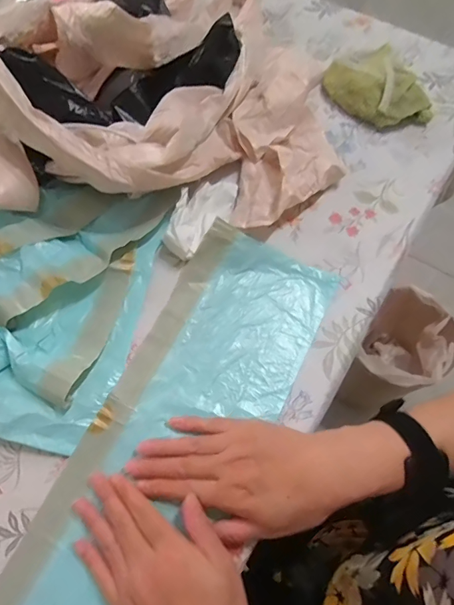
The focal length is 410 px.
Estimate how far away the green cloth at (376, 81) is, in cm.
49.9
